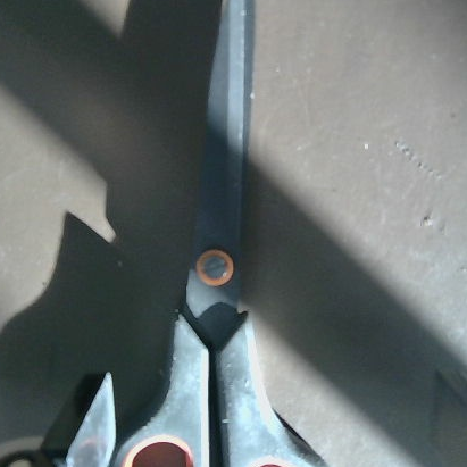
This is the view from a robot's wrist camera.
Query: how much do we translate the arm in the plane at right angles to the fingers to target the scissors
A: left 2 cm; down 3 cm
B: left 2 cm; up 3 cm
Result: A
Query: Find the depth of the scissors.
A: 4 cm
B: 16 cm
C: 6 cm
D: 10 cm
Result: B
